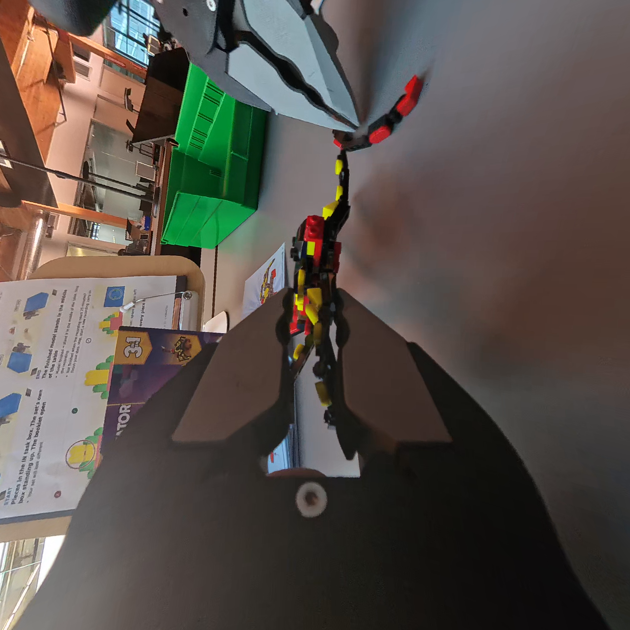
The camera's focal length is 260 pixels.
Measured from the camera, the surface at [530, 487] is 5.5 cm away.
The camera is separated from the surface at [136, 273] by 38.7 cm.
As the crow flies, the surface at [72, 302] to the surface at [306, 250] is 40.6 cm.
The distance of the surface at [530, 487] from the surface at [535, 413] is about 5.7 cm.
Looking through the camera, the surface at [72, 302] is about 36.2 cm away.
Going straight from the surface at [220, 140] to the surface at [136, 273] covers 31.1 cm.
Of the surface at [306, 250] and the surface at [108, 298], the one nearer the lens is the surface at [306, 250].
